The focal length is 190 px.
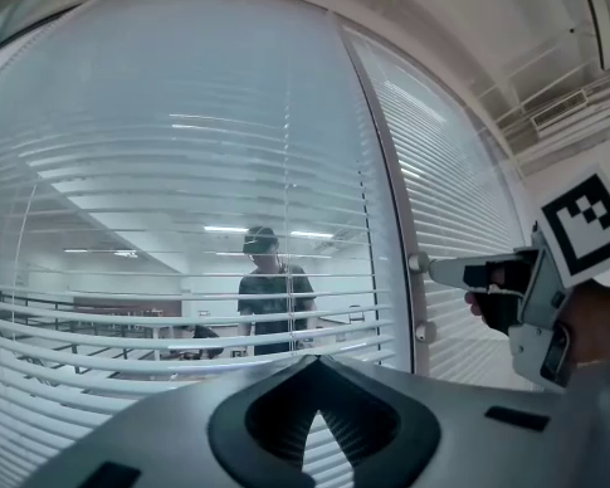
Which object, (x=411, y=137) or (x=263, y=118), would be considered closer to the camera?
(x=263, y=118)

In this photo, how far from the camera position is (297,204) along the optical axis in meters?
0.23

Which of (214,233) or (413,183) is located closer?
(214,233)

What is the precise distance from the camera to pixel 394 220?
0.845 ft

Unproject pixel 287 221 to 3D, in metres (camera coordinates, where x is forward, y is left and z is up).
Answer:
(0.217, 0.020, 0.025)

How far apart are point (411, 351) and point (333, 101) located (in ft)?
1.41

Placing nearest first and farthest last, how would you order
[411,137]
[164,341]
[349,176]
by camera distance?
1. [164,341]
2. [349,176]
3. [411,137]

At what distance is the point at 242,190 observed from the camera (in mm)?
205

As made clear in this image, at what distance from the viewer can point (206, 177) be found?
194mm

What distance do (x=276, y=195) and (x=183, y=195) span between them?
100 mm

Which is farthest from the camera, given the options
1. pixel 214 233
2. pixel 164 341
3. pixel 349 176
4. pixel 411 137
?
pixel 411 137

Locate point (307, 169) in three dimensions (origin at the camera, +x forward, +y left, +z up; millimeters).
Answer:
(244, -3, 98)

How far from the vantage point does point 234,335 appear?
165 mm

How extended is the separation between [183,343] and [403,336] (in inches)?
9.99

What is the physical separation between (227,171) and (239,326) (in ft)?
0.55

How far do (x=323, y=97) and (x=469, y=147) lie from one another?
712 millimetres

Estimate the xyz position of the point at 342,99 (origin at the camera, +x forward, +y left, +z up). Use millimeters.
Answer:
(321, -68, 279)

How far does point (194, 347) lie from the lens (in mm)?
148

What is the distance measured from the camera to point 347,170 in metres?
0.27

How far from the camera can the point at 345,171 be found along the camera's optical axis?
26.4 cm

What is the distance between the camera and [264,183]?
217 millimetres

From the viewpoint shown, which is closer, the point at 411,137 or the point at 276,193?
the point at 276,193

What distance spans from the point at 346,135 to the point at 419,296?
272 millimetres
